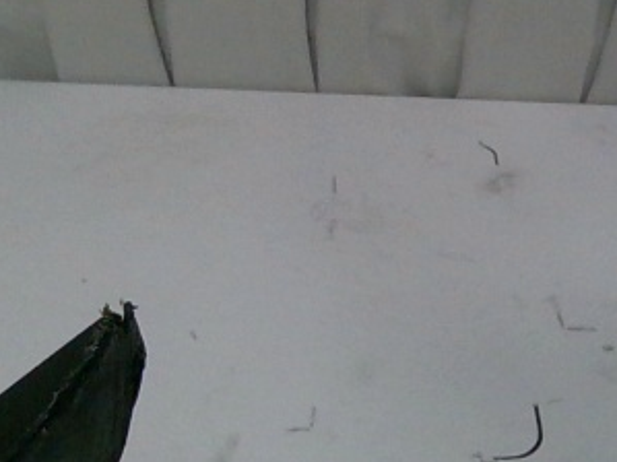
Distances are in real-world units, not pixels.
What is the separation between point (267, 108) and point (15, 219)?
214mm

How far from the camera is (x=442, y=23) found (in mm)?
632

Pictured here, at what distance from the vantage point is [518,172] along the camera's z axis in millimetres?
593

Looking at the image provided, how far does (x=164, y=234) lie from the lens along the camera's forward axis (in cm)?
54.5

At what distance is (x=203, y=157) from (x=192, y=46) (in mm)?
113

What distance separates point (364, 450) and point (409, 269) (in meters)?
0.14

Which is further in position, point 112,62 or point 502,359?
point 112,62

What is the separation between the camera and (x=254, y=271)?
1.688 feet

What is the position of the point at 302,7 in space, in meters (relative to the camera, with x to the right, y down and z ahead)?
(-0.005, -0.174, 0.630)

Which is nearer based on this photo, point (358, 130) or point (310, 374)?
point (310, 374)

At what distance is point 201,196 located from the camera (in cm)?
57.7

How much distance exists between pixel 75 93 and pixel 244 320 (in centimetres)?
31.4

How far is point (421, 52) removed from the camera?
653 mm

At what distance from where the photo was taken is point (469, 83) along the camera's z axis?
66.8 centimetres

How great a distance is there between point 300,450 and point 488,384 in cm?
10.4

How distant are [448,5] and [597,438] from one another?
354mm

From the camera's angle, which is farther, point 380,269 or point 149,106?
point 149,106

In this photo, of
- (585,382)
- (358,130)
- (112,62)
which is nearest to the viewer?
(585,382)

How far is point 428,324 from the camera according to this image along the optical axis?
1.545ft

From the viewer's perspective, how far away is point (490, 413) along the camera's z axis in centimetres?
41.8

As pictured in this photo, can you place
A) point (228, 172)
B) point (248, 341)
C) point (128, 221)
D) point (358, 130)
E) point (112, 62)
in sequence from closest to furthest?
point (248, 341)
point (128, 221)
point (228, 172)
point (358, 130)
point (112, 62)

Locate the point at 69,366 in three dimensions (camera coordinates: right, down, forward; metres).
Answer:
(-0.025, 0.014, 0.091)

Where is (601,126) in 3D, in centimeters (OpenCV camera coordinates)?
(23.7, -8.4, 64.3)
